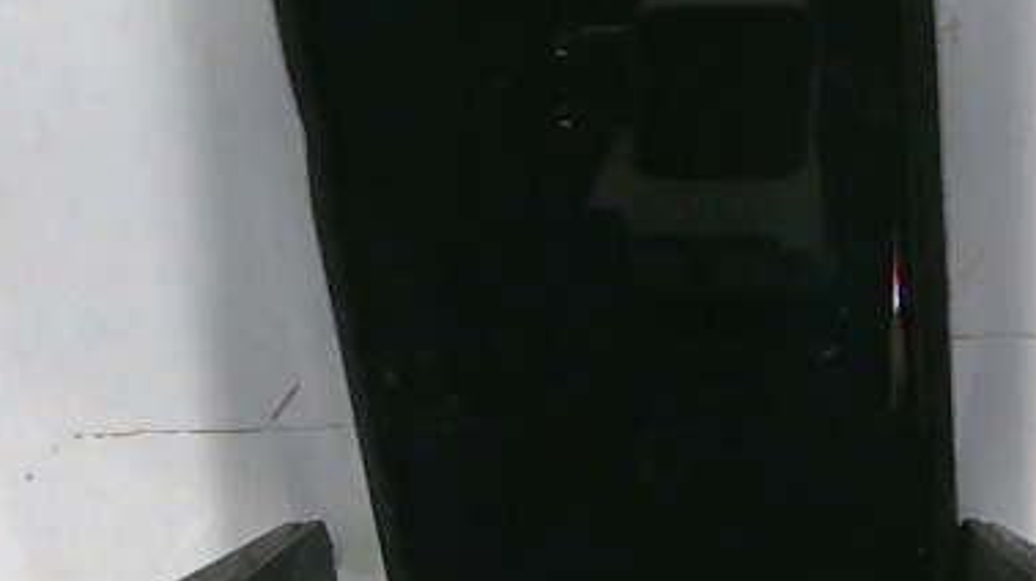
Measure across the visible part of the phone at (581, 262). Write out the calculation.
Actual span ≈ 7.9 cm
Opposite edges: (329, 275), (942, 245)
Span in the image = √((942 − 329)² + (275 − 245)²) = 614 px
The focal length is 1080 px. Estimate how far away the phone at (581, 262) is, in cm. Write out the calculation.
Depth = focal length × actual span / span in the image = 1080 × 7.9 / 614 = 13.9 cm
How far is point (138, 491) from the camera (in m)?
0.15
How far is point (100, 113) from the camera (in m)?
0.14
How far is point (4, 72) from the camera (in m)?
0.14
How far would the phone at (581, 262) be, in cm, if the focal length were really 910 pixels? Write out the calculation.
Depth = focal length × actual span / span in the image = 910 × 7.9 / 614 = 11.7 cm
